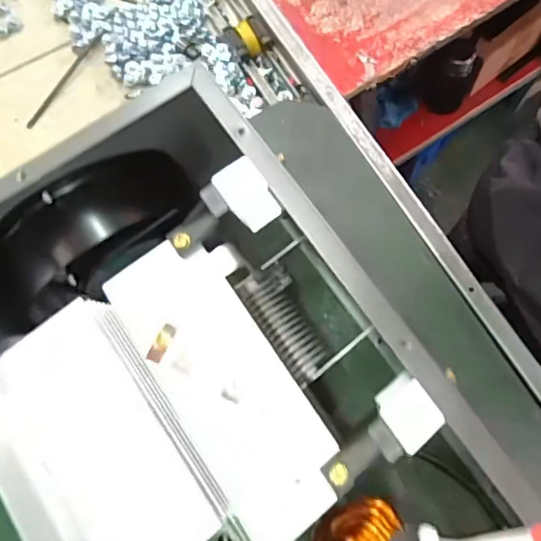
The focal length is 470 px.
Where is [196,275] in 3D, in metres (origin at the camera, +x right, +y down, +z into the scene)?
(-0.045, -0.002, 0.340)

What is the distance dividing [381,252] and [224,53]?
0.376 metres

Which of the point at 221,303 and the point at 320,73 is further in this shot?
the point at 320,73

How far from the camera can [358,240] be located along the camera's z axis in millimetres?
545

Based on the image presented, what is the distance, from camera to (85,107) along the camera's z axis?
69.3 cm

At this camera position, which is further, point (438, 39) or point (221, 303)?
point (438, 39)

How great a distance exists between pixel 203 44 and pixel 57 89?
0.705 ft

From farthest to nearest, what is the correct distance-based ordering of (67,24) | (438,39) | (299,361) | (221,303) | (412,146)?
(412,146) > (67,24) > (438,39) > (299,361) > (221,303)

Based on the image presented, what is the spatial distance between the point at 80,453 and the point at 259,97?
456 millimetres

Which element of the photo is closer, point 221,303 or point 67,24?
point 221,303

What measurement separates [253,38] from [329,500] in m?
0.535

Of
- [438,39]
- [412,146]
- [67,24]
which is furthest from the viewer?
[412,146]

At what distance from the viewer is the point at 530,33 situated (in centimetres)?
90.6

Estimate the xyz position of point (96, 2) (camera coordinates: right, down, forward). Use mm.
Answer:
(-259, -409, 702)

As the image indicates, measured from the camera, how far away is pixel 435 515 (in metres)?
0.499

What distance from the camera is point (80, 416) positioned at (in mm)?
350

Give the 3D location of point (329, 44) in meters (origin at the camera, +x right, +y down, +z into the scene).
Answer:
(0.076, -0.297, 0.565)

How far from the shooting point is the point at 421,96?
0.982m

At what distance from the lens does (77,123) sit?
0.692m

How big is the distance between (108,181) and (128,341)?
0.464ft

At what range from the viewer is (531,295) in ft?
1.347

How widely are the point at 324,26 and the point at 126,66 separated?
29.5 cm

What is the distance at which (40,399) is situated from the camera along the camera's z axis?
34.9 cm
